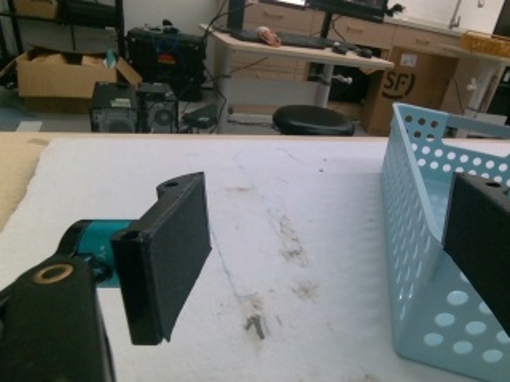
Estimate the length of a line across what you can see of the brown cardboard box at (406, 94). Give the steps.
Actual size ~ 56.9 cm
Opposite edges: (369, 84), (440, 103)
Apparent size = sqrt((440 - 369)**2 + (103 - 84)**2) = 73 px
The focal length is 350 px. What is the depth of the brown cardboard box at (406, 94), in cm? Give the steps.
Distance = focal length * actual size / apparent size = 350 * 56.9 / 73 = 272.8 cm
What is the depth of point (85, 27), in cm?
247.6
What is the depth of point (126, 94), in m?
1.46
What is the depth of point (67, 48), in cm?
251.0
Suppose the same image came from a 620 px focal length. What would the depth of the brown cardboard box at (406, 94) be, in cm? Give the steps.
Distance = focal length * actual size / apparent size = 620 * 56.9 / 73 = 483.3 cm
